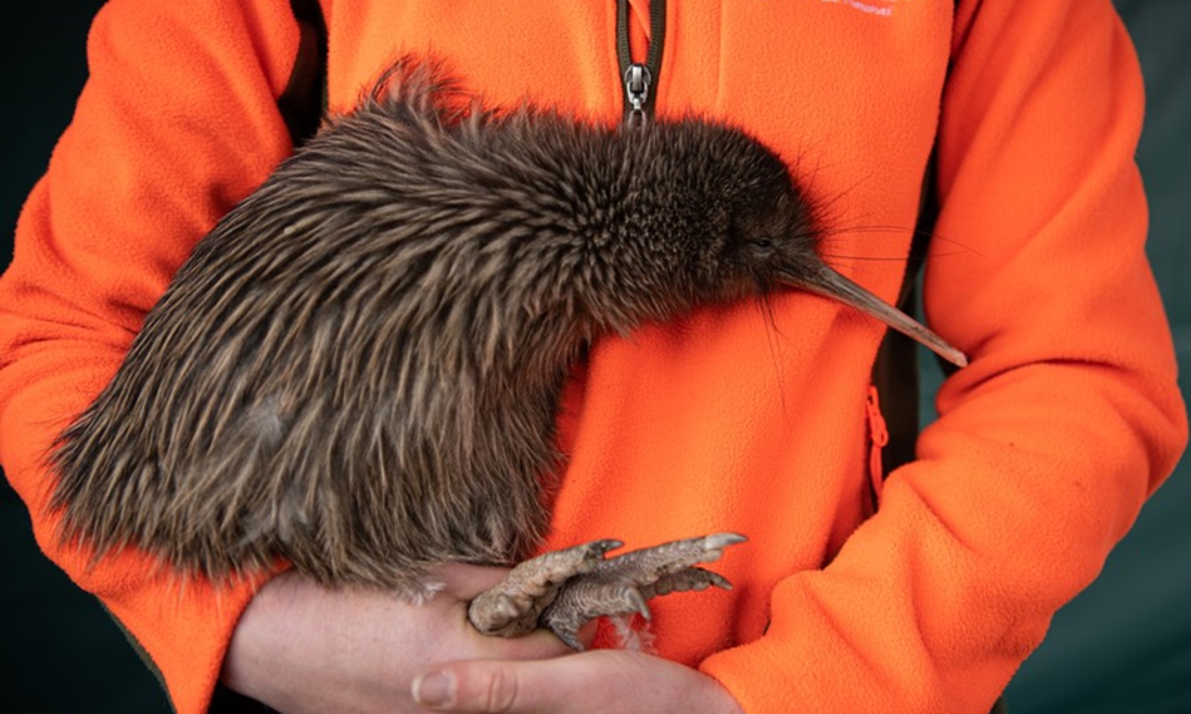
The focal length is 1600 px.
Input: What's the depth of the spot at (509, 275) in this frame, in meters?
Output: Approximately 0.724 m.
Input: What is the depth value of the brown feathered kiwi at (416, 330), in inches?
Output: Approximately 28.1 in.
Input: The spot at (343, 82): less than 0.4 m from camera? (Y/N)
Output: N.
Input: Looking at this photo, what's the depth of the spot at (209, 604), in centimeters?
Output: Approximately 71.1 cm.
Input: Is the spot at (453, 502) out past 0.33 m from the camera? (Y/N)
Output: Y.
